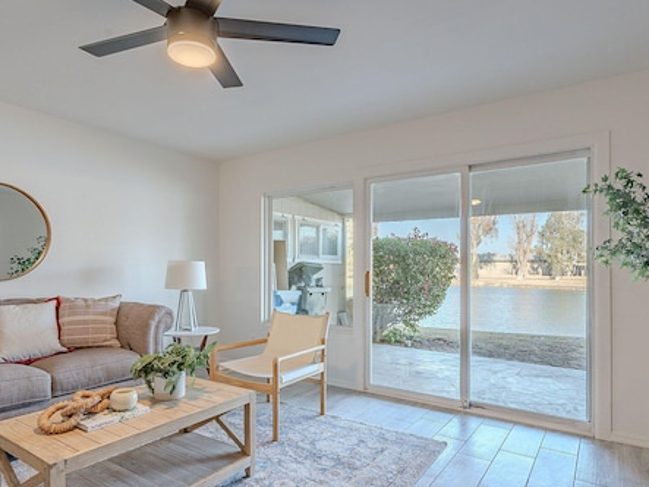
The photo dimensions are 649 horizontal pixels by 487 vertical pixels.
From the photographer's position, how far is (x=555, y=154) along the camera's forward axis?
122 inches

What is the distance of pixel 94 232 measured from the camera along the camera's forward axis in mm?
3659

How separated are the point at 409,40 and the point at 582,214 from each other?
177 centimetres

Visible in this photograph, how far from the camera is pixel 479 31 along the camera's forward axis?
234cm

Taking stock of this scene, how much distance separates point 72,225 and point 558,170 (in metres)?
3.98

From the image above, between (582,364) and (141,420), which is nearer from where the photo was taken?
(141,420)

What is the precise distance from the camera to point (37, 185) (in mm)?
3288

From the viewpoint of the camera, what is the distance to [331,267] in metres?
4.17

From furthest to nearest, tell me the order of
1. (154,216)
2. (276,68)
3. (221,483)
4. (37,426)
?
(154,216), (276,68), (221,483), (37,426)

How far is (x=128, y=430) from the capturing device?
1.60 metres

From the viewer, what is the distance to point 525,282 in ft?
10.5

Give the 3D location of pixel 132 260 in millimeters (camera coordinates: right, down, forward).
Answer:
(-1925, 174, 3960)

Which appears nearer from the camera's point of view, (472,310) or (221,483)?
(221,483)

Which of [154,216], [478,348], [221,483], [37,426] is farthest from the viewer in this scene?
[154,216]

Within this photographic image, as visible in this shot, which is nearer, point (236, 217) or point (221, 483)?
point (221, 483)

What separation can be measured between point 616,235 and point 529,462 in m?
1.58

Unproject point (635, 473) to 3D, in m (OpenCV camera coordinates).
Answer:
(1.74, 1.29, 2.31)

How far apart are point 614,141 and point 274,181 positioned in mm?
2948

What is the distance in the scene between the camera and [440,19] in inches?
87.8

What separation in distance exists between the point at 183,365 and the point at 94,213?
2368 millimetres

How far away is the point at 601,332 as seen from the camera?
2818 millimetres

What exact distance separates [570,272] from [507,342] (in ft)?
2.28

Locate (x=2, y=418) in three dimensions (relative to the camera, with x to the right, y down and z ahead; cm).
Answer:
(-183, 99, 215)
